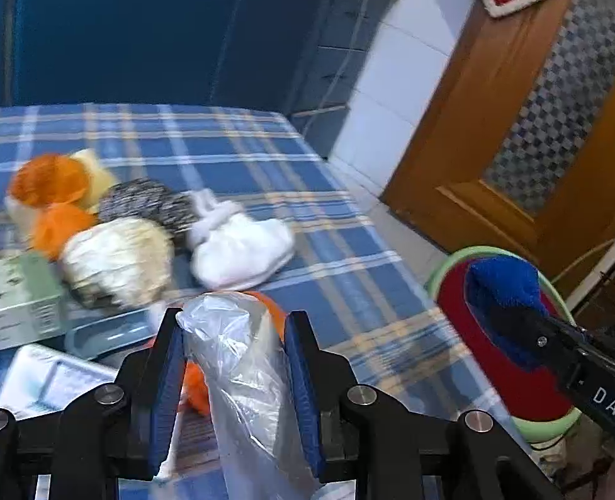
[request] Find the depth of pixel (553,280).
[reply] 125.9 centimeters
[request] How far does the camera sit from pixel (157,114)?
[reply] 38.6 centimeters
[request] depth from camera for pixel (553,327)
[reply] 16.1 centimeters
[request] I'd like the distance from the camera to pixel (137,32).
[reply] 55.5 centimeters
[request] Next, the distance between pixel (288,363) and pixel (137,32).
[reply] 67.0 centimeters
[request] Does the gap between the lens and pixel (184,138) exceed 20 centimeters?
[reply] yes
